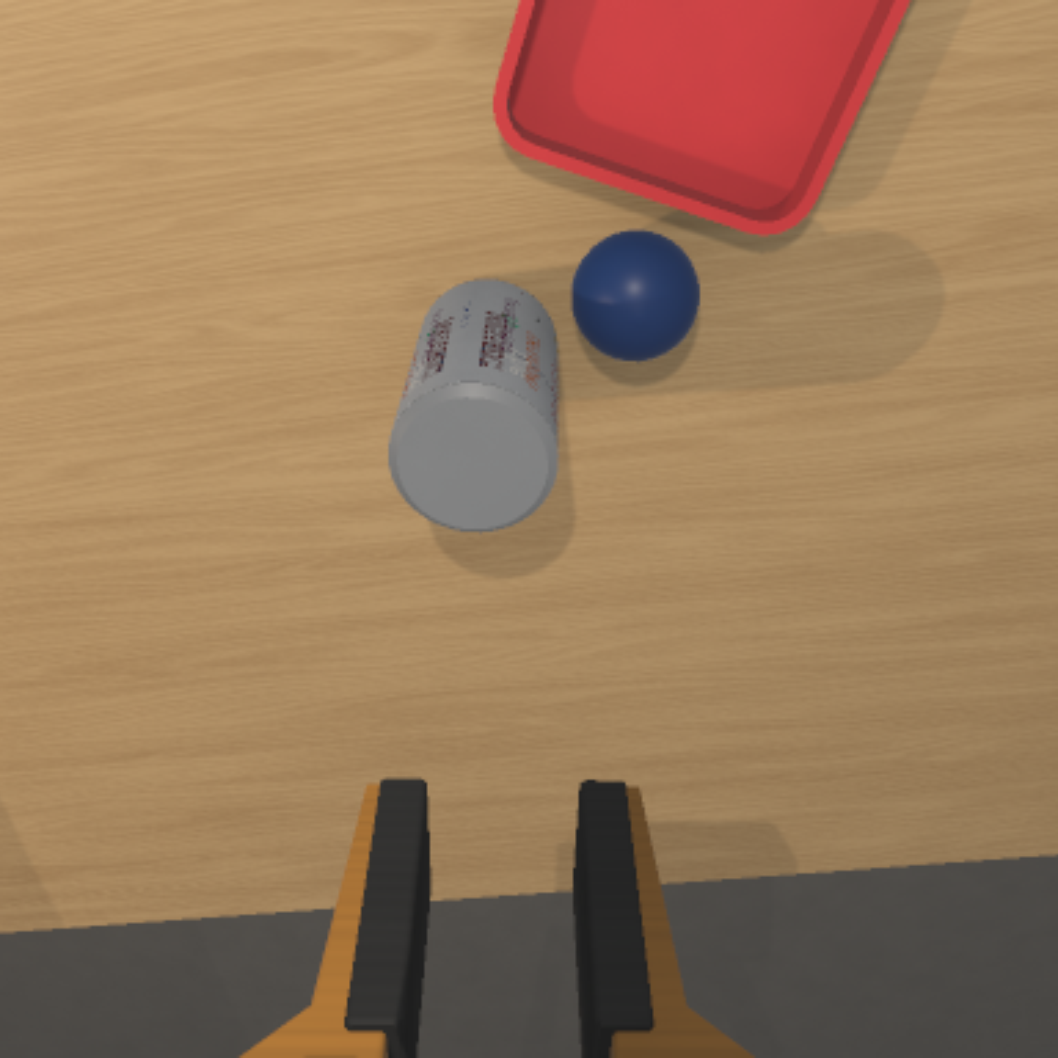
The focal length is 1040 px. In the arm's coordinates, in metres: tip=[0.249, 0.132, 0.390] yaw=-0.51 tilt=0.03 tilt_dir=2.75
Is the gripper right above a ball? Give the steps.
Ball: at (635, 296)
Going straight down, the gripper lands at: (537, 159)
Gap right in the image ≈ 0.042 m
Gap up in the image ≈ -0.041 m
Image right, in the arm's axes = (cos(yaw), sin(yaw)) = (cos(-0.51), sin(-0.51)) = (0.873, -0.488)
Image up, in the arm's axes = (-sin(yaw), cos(yaw)) = (0.488, 0.873)
Move = gap right × image right + gap up × image up = 0.042 × (0.873, -0.488) + (-0.041) × (0.488, 0.873) = (0.017, -0.056) m
New position = tip + move = (0.249, 0.132) + (0.017, -0.056) = (0.266, 0.076) m
Distance to move = √(0.017² + (-0.056)²) = 0.059 m
Lined up (within 0.02 m)? 0.059 ≥ 0.02, so no
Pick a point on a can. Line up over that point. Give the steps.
Can: at (480, 409)
Going straight down, the gripper lands at: (537, 159)
Gap right in the image ≈ -0.017 m
Gap up in the image ≈ -0.061 m
Image right, in the arm's axes = (cos(yaw), sin(yaw)) = (cos(-0.51), sin(-0.51)) = (0.873, -0.488)
Image up, in the arm's axes = (-sin(yaw), cos(yaw)) = (0.488, 0.873)
Move = gap right × image right + gap up × image up = -0.017 × (0.873, -0.488) + (-0.061) × (0.488, 0.873) = (-0.045, -0.045) m
New position = tip + move = (0.249, 0.132) + (-0.045, -0.045) = (0.204, 0.087) m
Distance to move = √((-0.045)² + (-0.045)²) = 0.064 m
Lined up already (within 0.02 m)? 0.064 ≥ 0.02, so no
